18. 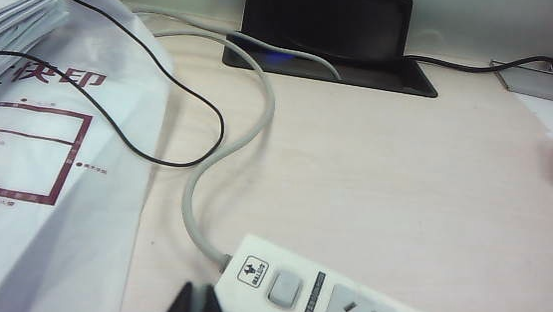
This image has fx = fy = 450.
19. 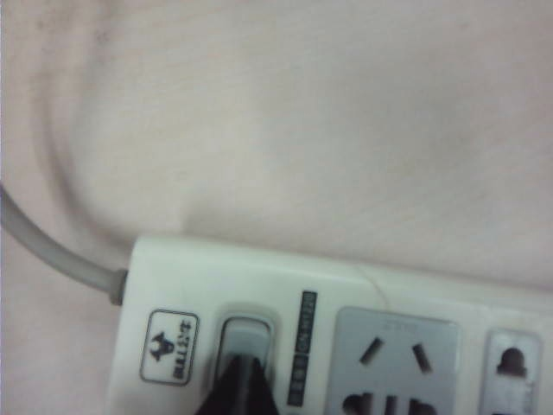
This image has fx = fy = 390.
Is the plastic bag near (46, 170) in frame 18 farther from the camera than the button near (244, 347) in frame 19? Yes.
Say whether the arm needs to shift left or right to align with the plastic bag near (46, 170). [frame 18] Left.
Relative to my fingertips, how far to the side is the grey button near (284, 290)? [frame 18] Right 3.0 cm.
